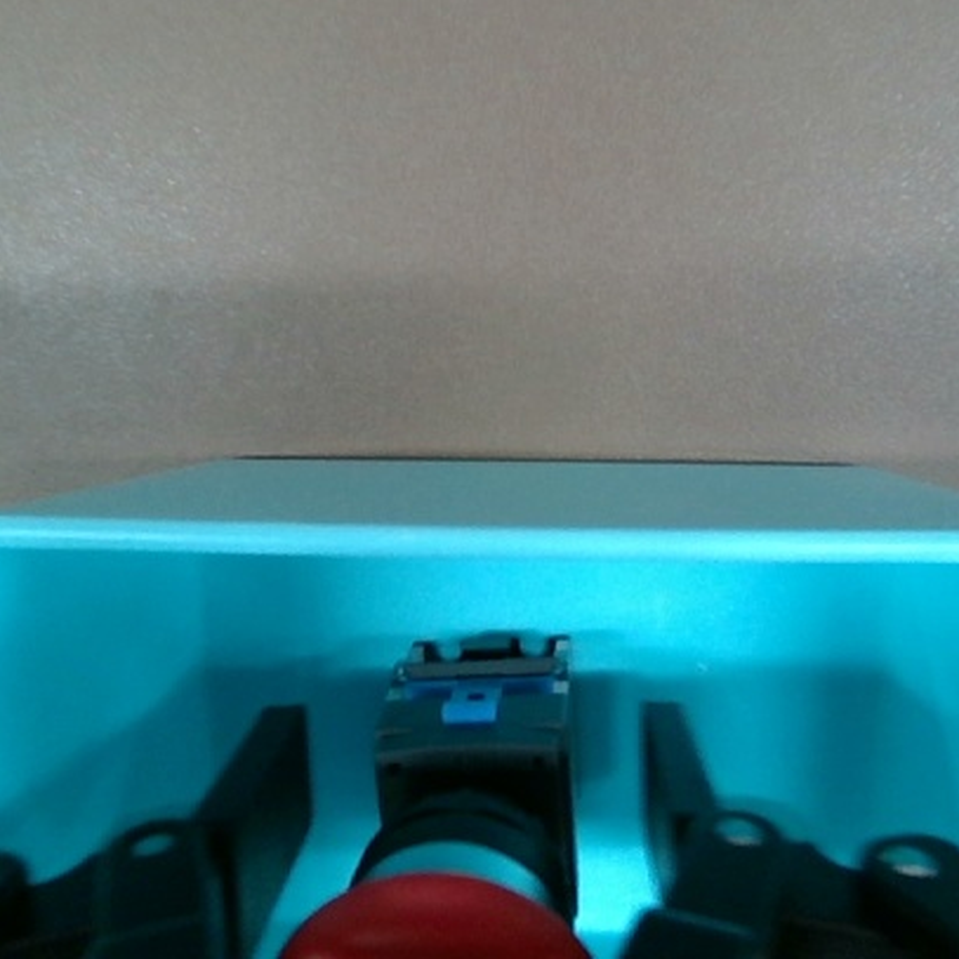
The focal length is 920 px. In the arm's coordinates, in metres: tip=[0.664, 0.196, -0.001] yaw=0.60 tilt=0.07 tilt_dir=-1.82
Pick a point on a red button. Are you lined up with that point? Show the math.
Red button: pixel (470, 816)
Going straight down, the gripper lands at: (478, 737)
Gap right in the picture ≈ 0.006 m
Gap up in the picture ≈ 0.020 m (measured parallel to the ground, though from here the point appears below the landing spot)
Picture right, in the arm's axes = (cos(yaw), sin(yaw)) = (cos(0.60), sin(0.60)) = (0.825, 0.565)
Picture up, in the arm's axes = (-sin(yaw), cos(yaw)) = (-0.565, 0.825)
Move = gap right * picture right + gap up * picture up = 0.006 * (0.825, 0.565) + 0.020 * (-0.565, 0.825) = (-0.006, 0.020) m
Goal = tip + move = (0.664, 0.196) + (-0.006, 0.020) = (0.658, 0.216) m
Length of the move = sqrt((-0.006)^2 + 0.020^2) = 0.021 m
Lined up (within 0.02 m)? 0.021 >= 0.02, so no
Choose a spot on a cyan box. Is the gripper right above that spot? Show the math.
Cyan box: pixel (526, 547)
Going straight down, the gripper lands at: (478, 737)
Gap right in the picture ≈ 0.015 m
Gap up in the picture ≈ 0.057 m
Picture right, in the arm's axes = (cos(yaw), sin(yaw)) = (cos(0.60), sin(0.60)) = (0.825, 0.565)
Picture up, in the arm's axes = (-sin(yaw), cos(yaw)) = (-0.565, 0.825)
Move = gap right * picture right + gap up * picture up = 0.015 * (0.825, 0.565) + 0.057 * (-0.565, 0.825) = (-0.020, 0.055) m
Goal = tip + move = (0.664, 0.196) + (-0.020, 0.055) = (0.644, 0.251) m
Length of the move = sqrt((-0.020)^2 + 0.055^2) = 0.059 m
Lined up (within 0.02 m)? 0.059 >= 0.02, so no
